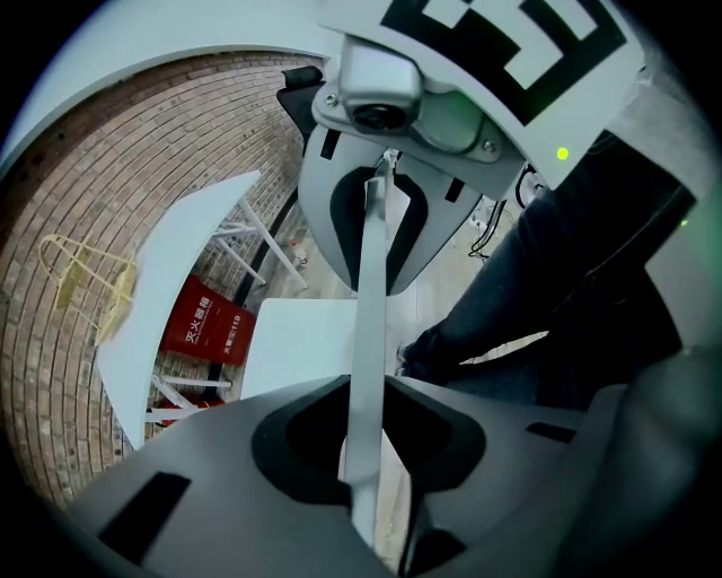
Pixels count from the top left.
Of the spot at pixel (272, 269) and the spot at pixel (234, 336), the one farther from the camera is the spot at pixel (272, 269).
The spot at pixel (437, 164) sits 66 millimetres from the camera.
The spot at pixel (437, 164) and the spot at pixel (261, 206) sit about 1483 millimetres from each other.
